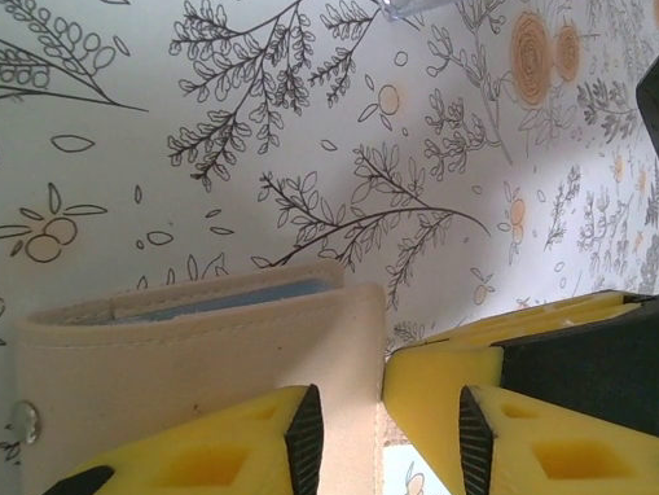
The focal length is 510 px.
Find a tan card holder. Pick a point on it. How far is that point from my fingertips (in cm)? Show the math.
Where the fingertips would meet: at (390, 408), depth ≈ 9.4 cm
Tan card holder: at (122, 368), depth ≈ 9.0 cm
Ahead = object depth - fingertip depth = 9.0 - 9.4 = -0.4 cm
Right of the fingertips ≈ -4.8 cm
Down from the fingertips ≈ -0.8 cm
Total distance = √(ahead² + right² + down²) = √((-0.4)² + (-4.8)² + (-0.8)²) = 4.9 cm
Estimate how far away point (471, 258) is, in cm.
19.3
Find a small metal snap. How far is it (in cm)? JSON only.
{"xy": [23, 414], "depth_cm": 8.5}
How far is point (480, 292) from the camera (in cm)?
20.0
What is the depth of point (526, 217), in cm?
22.6
